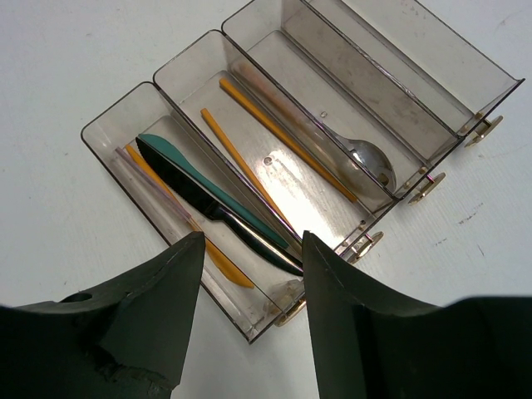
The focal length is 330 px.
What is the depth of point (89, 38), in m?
0.37
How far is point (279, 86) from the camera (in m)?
0.28
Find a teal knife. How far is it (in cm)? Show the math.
Location: (160, 145)
Edge pixels: (147, 134), (288, 245)
Size in the image = √((288 − 147)² + (245 − 134)²) = 179 px
Physical size ≈ 18.3 cm
Distance = focal length × physical size ÷ size in the image = 330 × 18.3 ÷ 179 = 33.7 cm
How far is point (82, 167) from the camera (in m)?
0.33
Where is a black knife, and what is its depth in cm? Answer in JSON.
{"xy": [184, 184], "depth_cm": 32.0}
